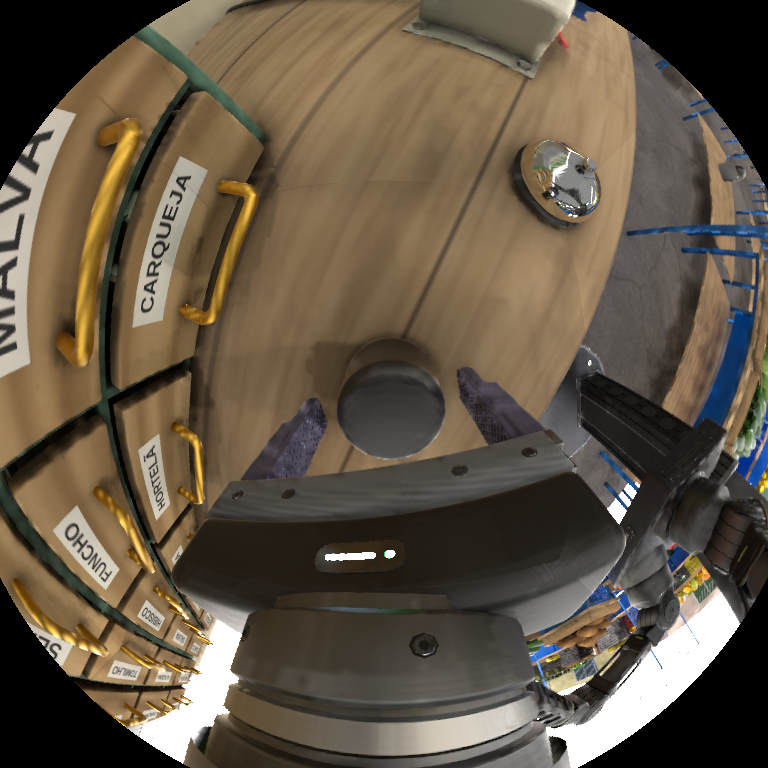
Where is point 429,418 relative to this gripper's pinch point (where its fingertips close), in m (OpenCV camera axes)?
(0.023, 0.010, -0.032)

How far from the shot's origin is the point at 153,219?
0.085 metres

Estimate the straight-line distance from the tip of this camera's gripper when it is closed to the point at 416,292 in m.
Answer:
0.084

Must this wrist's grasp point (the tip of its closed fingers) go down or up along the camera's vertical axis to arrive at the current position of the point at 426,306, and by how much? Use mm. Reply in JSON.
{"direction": "up", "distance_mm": 71}

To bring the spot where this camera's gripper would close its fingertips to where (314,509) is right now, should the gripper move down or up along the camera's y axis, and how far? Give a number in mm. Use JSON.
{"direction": "down", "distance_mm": 23}

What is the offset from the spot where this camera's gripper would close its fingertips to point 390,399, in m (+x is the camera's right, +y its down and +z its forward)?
(0.000, -0.001, -0.035)

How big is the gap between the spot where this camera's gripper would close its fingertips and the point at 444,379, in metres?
0.057

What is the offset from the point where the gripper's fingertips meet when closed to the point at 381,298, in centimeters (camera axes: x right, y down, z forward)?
(-0.6, -7.7, 0.8)

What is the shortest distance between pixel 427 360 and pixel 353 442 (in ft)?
0.262

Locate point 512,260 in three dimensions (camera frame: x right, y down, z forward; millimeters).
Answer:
(105, -101, 178)

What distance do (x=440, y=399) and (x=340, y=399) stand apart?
0.060 meters

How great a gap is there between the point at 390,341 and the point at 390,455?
0.275 ft

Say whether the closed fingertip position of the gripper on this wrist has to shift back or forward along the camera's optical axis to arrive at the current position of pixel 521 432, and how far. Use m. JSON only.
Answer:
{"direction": "back", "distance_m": 0.097}

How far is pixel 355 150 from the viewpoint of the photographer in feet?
0.490

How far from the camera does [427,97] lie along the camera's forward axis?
125mm

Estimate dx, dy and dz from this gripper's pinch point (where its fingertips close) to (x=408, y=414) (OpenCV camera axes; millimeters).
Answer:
(11, 8, -32)

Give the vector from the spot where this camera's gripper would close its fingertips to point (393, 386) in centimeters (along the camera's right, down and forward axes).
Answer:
(0.1, -0.9, -3.8)

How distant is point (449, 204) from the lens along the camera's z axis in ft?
0.541

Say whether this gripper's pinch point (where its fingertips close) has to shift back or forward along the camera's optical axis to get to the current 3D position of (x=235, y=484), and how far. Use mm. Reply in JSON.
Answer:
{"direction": "back", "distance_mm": 108}

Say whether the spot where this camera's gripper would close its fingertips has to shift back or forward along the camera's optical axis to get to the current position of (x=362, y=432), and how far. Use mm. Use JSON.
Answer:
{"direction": "back", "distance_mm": 27}
